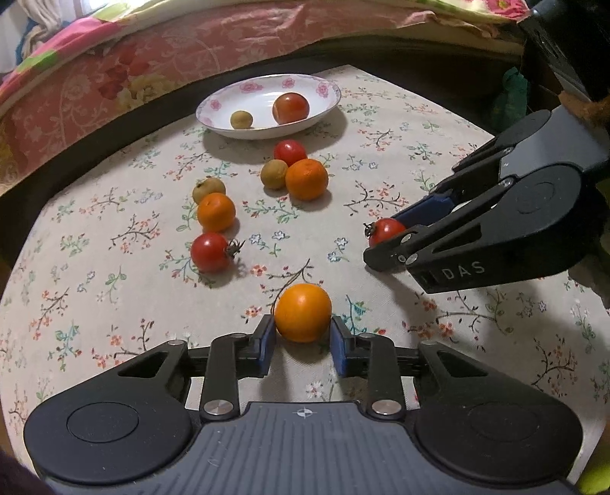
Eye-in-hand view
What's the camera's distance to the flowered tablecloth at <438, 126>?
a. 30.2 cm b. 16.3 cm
a
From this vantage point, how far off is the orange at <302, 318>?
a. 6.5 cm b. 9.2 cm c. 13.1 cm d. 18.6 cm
c
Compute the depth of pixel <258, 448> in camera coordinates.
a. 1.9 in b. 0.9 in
a
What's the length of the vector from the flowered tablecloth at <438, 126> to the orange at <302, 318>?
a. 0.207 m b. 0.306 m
b
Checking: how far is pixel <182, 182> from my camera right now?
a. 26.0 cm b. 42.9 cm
a
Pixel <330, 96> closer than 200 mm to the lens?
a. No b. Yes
a
